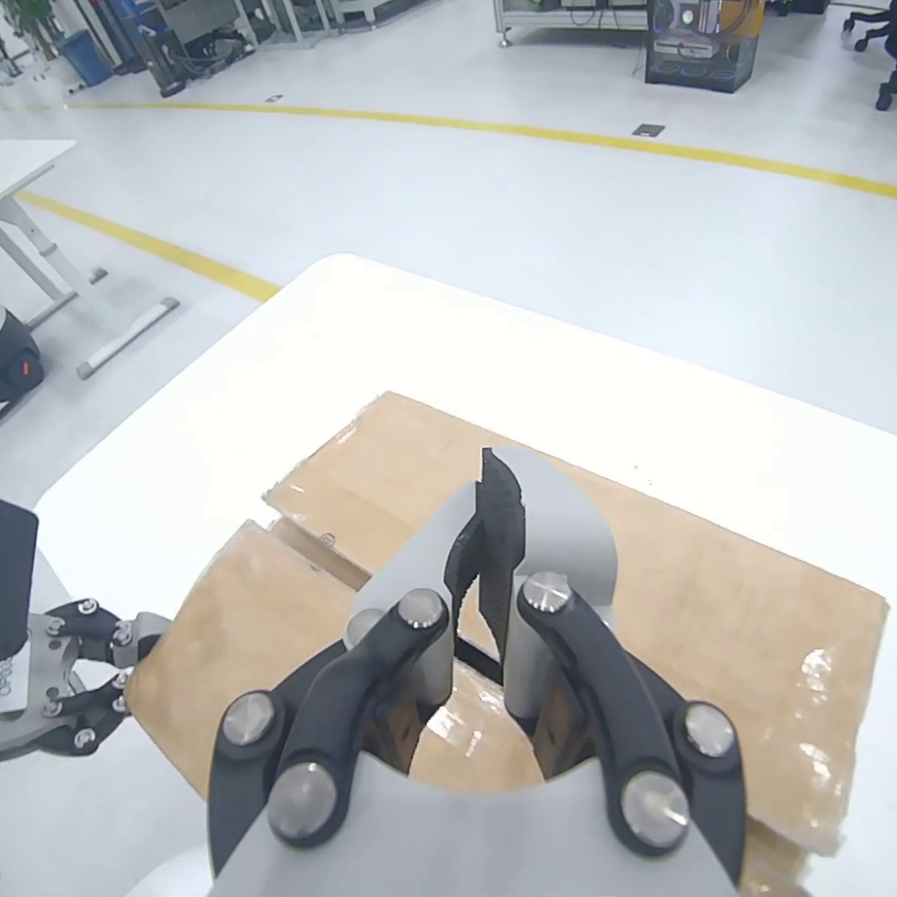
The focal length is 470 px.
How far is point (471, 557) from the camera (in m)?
0.111
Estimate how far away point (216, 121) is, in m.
3.031
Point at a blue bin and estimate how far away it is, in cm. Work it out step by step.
Position in the image: (83, 57)
Opposite edges: (70, 34), (100, 83)
Size in the image = sqrt((100 - 70)^2 + (83 - 34)^2) = 57 px
Physical size: about 47.1 cm
Depth = focal length * physical size / size in the image = 470 * 47.1 / 57 = 388.4 cm
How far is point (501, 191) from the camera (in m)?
1.924
